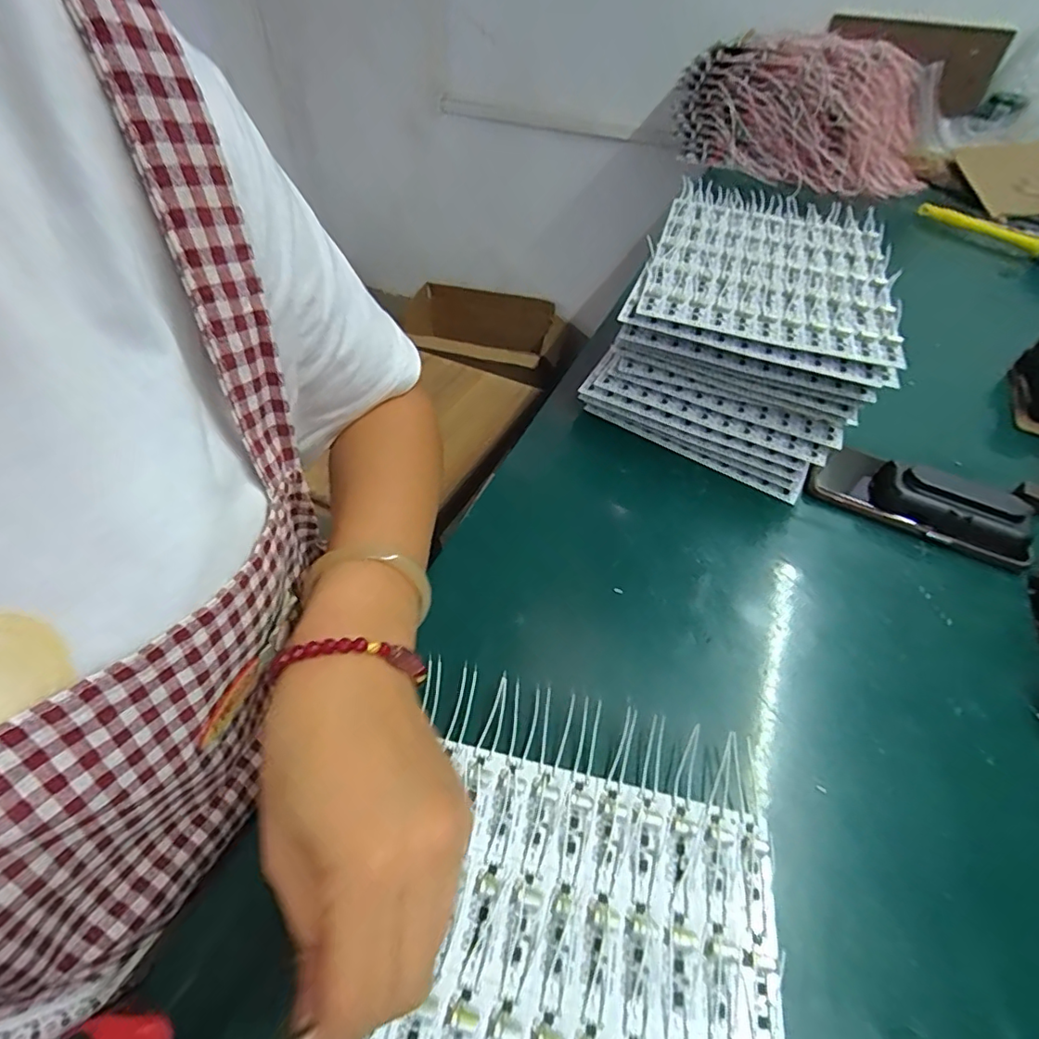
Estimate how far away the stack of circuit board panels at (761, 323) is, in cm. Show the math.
Opposite edges: (850, 205), (720, 474)
Actual size ≈ 28.6 cm
Size in pixels = sqrt((850 - 720)^2 + (474 - 205)^2) = 299 px
Focal length ≈ 540 px
Depth = focal length * actual size / size in pixels = 540 * 28.6 / 299 = 51.7 cm
